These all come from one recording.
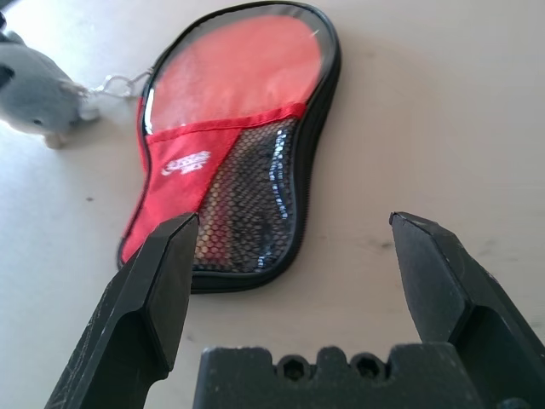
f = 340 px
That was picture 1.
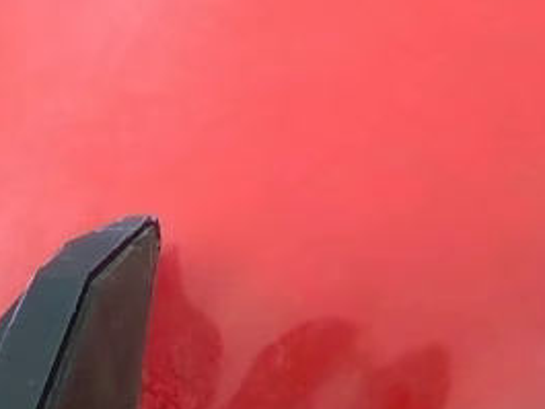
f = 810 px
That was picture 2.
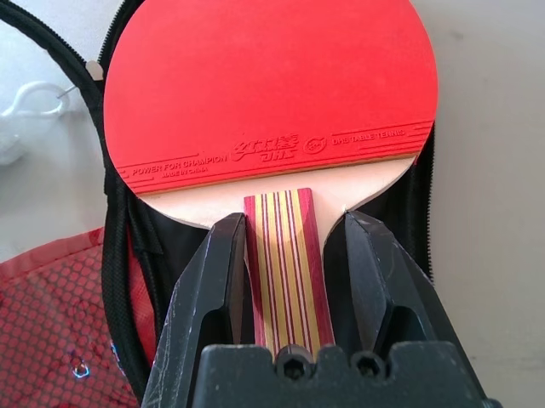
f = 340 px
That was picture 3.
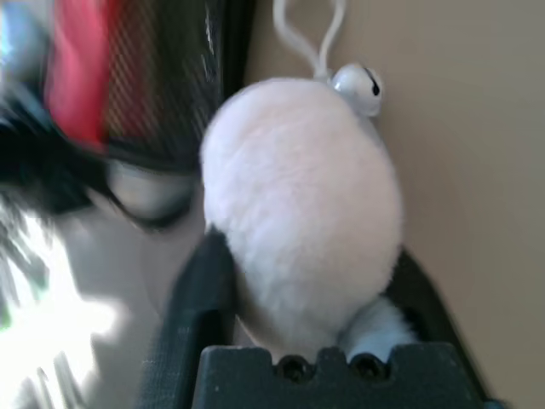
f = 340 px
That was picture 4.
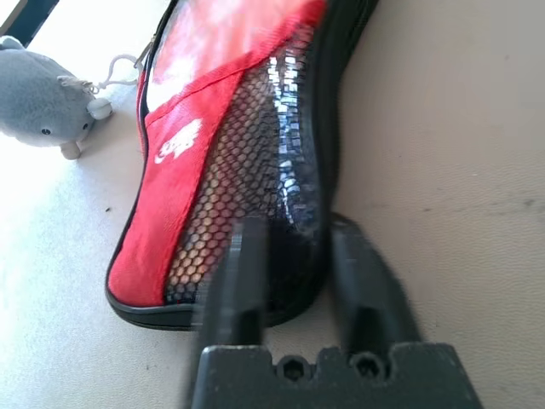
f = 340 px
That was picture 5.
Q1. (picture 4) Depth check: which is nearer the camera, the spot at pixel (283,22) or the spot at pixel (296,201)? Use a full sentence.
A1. Of the two, the spot at pixel (283,22) and the spot at pixel (296,201), the one nearest the camera is the spot at pixel (296,201).

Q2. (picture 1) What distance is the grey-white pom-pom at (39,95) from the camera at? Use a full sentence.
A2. Along the camera's viewing axis, the grey-white pom-pom at (39,95) is 30.2 cm out.

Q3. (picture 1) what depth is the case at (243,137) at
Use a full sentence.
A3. Along the camera's viewing axis, the case at (243,137) is 25.5 cm out.

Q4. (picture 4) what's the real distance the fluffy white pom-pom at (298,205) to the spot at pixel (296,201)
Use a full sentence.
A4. The fluffy white pom-pom at (298,205) and the spot at pixel (296,201) sit about 0.1 cm from each other.

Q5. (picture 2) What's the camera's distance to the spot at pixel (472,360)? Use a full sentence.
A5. The spot at pixel (472,360) appears at a camera distance of 12.9 cm.

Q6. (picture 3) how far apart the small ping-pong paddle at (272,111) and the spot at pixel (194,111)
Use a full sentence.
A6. The straight-line distance between the small ping-pong paddle at (272,111) and the spot at pixel (194,111) is 3.6 cm.

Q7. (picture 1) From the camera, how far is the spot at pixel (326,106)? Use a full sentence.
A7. From where the picture was taken, the spot at pixel (326,106) is about 25.8 cm away.

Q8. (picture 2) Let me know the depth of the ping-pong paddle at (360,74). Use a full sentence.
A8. The camera is separated from the ping-pong paddle at (360,74) by 14.6 cm.

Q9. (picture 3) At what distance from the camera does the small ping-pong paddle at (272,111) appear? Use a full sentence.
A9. The distance from the camera to the small ping-pong paddle at (272,111) is 14.7 cm.

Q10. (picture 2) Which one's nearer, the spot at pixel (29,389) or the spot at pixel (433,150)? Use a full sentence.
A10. Of the spot at pixel (29,389) and the spot at pixel (433,150), the camera is closer to the spot at pixel (29,389).

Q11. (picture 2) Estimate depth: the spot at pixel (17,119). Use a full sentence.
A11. The range from the camera to the spot at pixel (17,119) is 15.2 cm.

